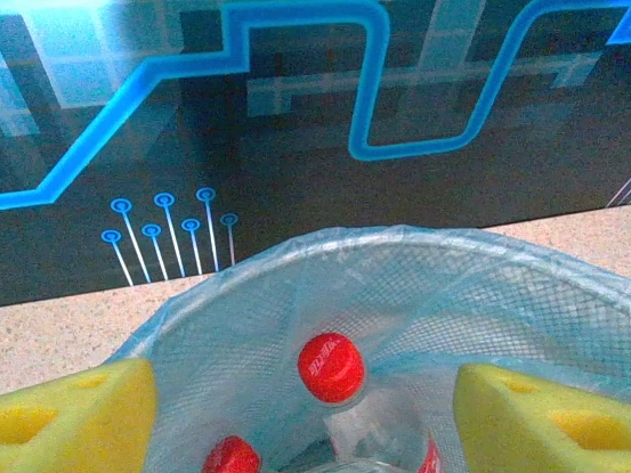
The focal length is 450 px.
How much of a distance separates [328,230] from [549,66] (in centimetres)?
31.2

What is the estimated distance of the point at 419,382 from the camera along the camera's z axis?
25.4cm

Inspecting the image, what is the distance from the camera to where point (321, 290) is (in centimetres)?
19.3

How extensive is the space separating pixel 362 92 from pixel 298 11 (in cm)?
8.8

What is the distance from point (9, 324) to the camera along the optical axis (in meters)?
0.432

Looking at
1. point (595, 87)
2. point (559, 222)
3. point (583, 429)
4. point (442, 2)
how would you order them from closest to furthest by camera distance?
1. point (583, 429)
2. point (442, 2)
3. point (595, 87)
4. point (559, 222)

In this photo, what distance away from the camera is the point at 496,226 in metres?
0.570

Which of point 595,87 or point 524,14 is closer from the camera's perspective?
point 524,14

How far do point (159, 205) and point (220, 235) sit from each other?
74 millimetres

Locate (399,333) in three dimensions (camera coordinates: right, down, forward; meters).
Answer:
(0.043, 0.049, 0.230)

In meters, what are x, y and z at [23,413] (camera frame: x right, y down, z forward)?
(-0.047, 0.028, 0.070)

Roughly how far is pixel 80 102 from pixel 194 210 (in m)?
0.141

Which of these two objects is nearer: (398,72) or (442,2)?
(442,2)

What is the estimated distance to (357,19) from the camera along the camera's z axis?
301 millimetres

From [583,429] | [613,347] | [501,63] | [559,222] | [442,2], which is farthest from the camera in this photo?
[559,222]

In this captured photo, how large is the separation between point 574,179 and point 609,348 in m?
0.412

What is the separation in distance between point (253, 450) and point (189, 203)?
0.225 m

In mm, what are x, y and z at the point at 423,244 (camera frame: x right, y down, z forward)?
(45, 3, 185)

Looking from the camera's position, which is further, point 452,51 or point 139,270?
point 139,270

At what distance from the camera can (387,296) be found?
206 millimetres

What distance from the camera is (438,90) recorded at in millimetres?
371

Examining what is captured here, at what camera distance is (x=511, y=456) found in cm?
7.2

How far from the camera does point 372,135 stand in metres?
0.391
